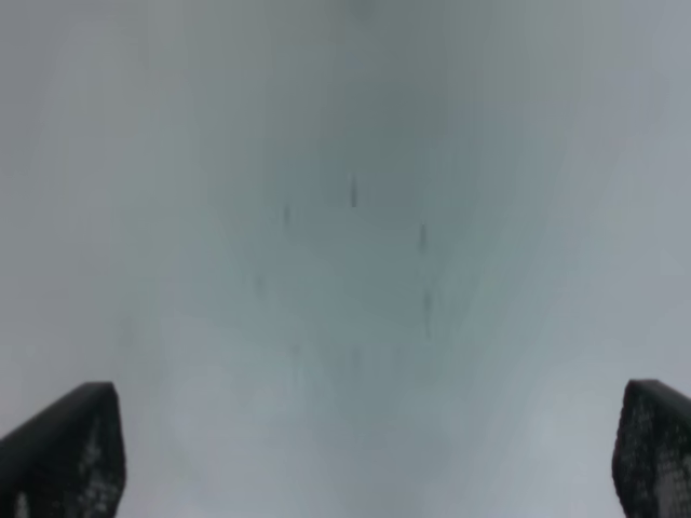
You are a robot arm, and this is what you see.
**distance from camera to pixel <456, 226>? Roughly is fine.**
29 centimetres.

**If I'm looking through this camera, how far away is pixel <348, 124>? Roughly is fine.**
28 centimetres.

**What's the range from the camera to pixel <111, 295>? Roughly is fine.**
31 centimetres.

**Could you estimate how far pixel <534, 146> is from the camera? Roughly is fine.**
28 centimetres.

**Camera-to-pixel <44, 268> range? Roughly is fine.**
31 centimetres.

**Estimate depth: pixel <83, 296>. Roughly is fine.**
31 centimetres.

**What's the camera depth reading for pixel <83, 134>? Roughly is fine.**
29 centimetres.

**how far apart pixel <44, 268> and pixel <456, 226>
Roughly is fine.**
19 centimetres.

